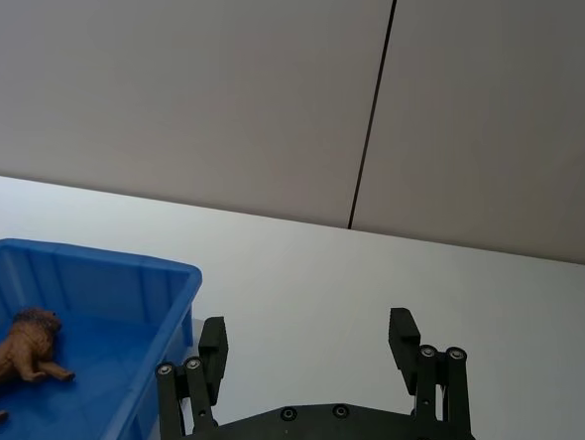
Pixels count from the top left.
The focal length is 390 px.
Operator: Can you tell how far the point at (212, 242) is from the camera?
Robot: 18.7 inches.
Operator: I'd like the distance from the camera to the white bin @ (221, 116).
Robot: I don't see the white bin anywhere in the frame.
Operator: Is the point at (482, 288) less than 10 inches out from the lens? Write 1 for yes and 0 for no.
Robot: 0
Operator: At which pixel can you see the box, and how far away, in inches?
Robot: (101, 258), 12.6 inches
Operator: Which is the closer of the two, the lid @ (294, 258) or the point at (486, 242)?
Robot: I can't find the lid in this picture.
